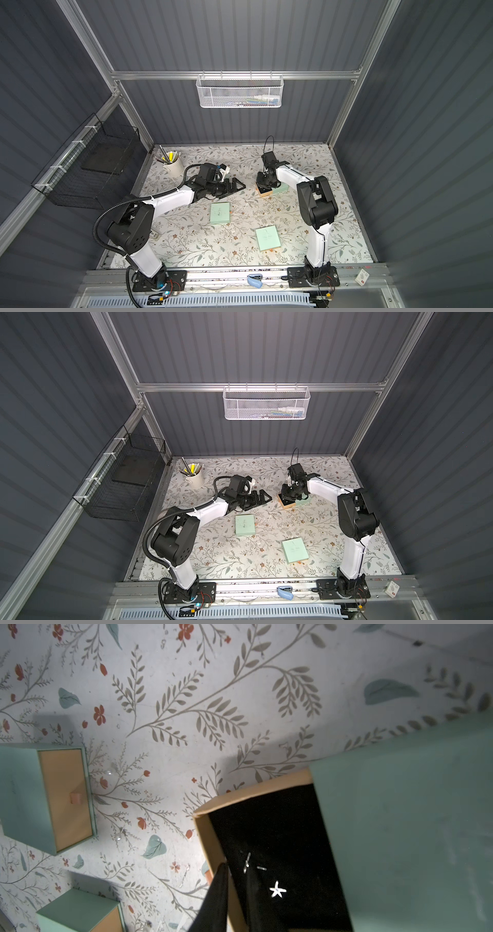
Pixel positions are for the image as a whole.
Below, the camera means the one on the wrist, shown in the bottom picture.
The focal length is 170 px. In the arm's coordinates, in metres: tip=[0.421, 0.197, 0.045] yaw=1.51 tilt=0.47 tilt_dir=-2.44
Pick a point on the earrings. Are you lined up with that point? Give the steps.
Earrings: at (277, 889)
Where the gripper would land: (249, 855)
Offset right in the picture ≈ 0.018 m
Offset up in the picture ≈ -0.017 m
Picture right, in the arm's axes = (cos(yaw), sin(yaw)) = (cos(1.51), sin(1.51)) = (0.061, 0.998)
Picture up, in the arm's axes = (-sin(yaw), cos(yaw)) = (-0.998, 0.061)
Move = offset right × picture right + offset up × picture up = 0.018 × (0.061, 0.998) + (-0.017) × (-0.998, 0.061) = (0.018, 0.017) m
Goal = tip + move = (0.421, 0.197) + (0.018, 0.017) = (0.439, 0.214) m
Length of the move = √(0.018² + 0.017²) = 0.025 m
Lined up (within 0.02 m)? 0.025 ≥ 0.02, so no
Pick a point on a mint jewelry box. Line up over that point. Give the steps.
Mint jewelry box: at (413, 823)
Where the gripper would land: (249, 855)
Offset right in the picture ≈ 0.069 m
Offset up in the picture ≈ 0.038 m
Picture right, in the arm's axes = (cos(yaw), sin(yaw)) = (cos(1.51), sin(1.51)) = (0.061, 0.998)
Picture up, in the arm's axes = (-sin(yaw), cos(yaw)) = (-0.998, 0.061)
Move = offset right × picture right + offset up × picture up = 0.069 × (0.061, 0.998) + 0.038 × (-0.998, 0.061) = (-0.034, 0.071) m
Goal = tip + move = (0.421, 0.197) + (-0.034, 0.071) = (0.387, 0.268) m
Length of the move = √((-0.034)² + 0.071²) = 0.079 m
Lined up to begin with (within 0.02 m)? 0.079 ≥ 0.02, so no
